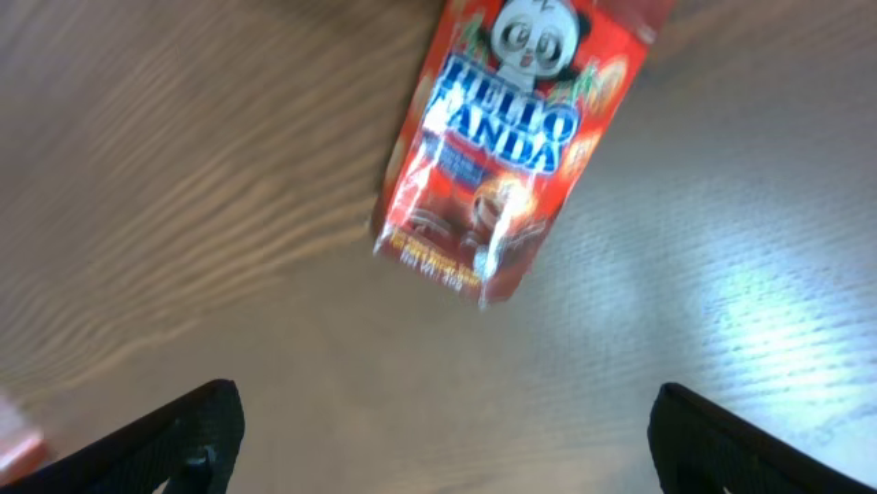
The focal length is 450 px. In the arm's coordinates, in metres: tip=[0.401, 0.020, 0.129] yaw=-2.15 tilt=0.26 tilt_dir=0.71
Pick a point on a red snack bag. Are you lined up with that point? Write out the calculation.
Red snack bag: at (535, 61)
Spot straight below the gripper: (499, 247)
Gap right in the picture ≈ 0.008 m
Gap up in the picture ≈ 0.070 m
Picture right, in the arm's axes = (cos(yaw), sin(yaw)) = (cos(-2.15), sin(-2.15)) = (-0.547, -0.837)
Picture up, in the arm's axes = (-sin(yaw), cos(yaw)) = (0.837, -0.547)
Move = gap right × picture right + gap up × picture up = 0.008 × (-0.547, -0.837) + 0.070 × (0.837, -0.547) = (0.054, -0.045) m
Goal = tip + move = (0.401, 0.020) + (0.054, -0.045) = (0.455, -0.025) m
Length of the move = √(0.054² + (-0.045)²) = 0.070 m
Lined up (within 0.02 m)? 0.070 ≥ 0.02, so no
